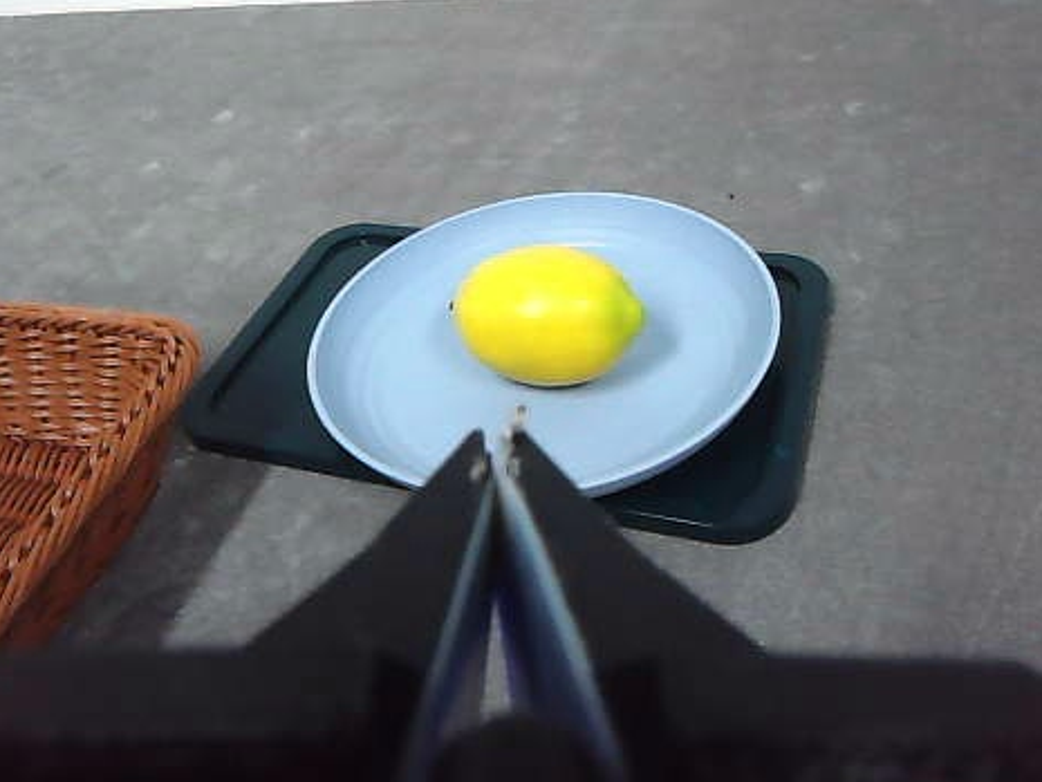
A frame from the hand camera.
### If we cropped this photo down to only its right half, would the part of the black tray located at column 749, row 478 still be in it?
yes

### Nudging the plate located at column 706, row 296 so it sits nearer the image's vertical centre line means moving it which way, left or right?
left

